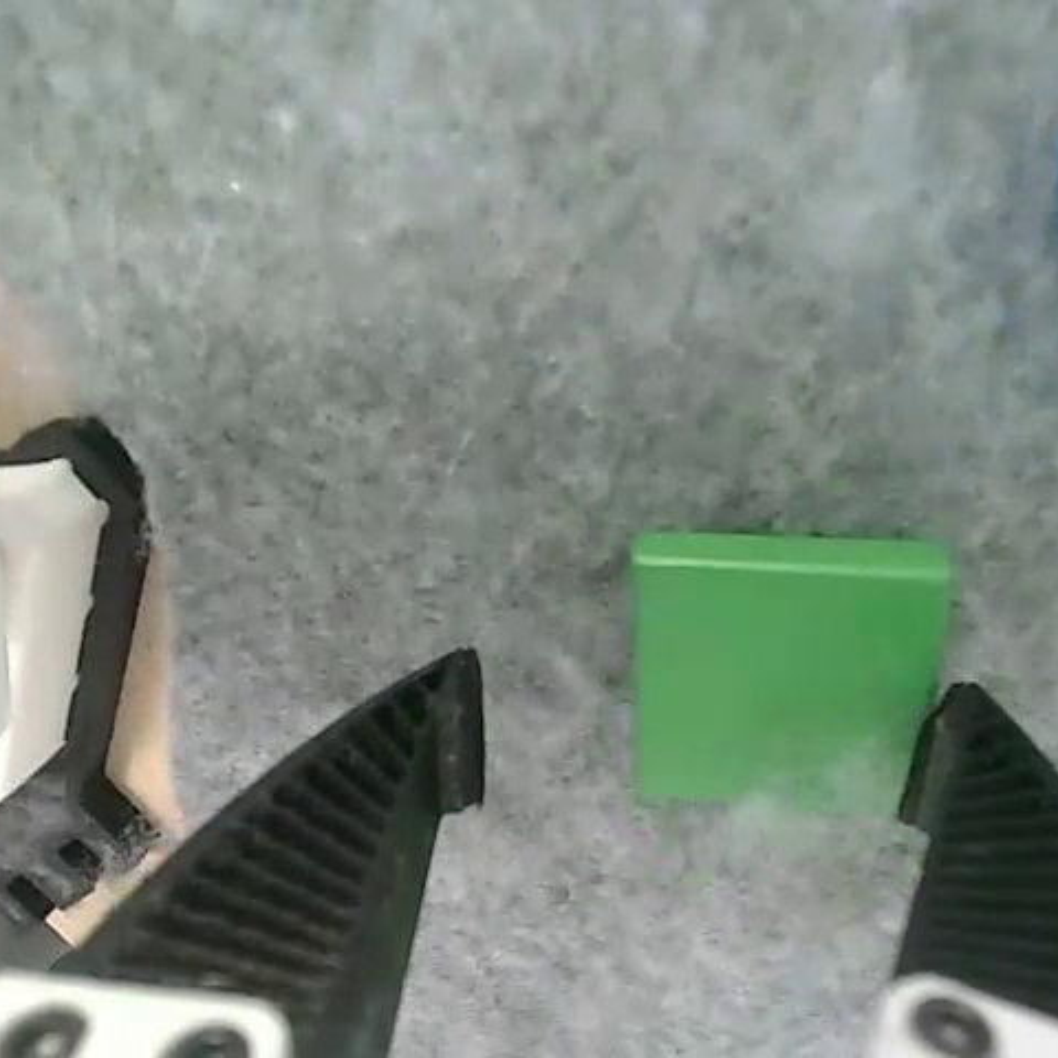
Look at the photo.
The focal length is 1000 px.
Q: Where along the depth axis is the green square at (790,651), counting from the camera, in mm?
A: 117 millimetres.
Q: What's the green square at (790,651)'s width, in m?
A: 0.034 metres.
